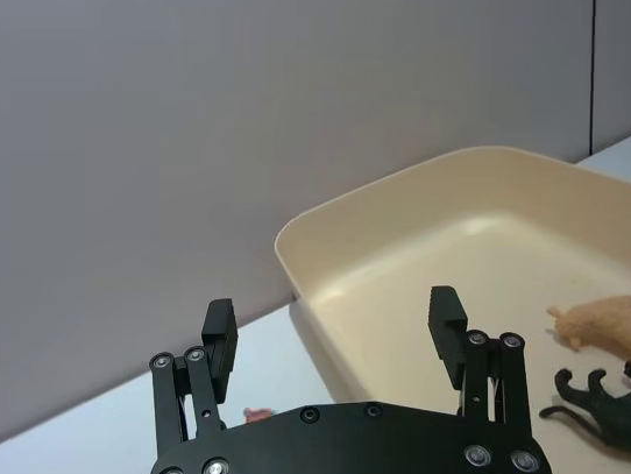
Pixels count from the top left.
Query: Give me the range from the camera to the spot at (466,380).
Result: Around 145 mm.
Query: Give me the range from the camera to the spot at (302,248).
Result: Around 390 mm.
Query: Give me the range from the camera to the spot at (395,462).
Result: Around 108 mm.
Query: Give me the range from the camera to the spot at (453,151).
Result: Around 455 mm.
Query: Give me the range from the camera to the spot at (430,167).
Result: Around 430 mm.
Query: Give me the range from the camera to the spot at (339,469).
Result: Around 107 mm.
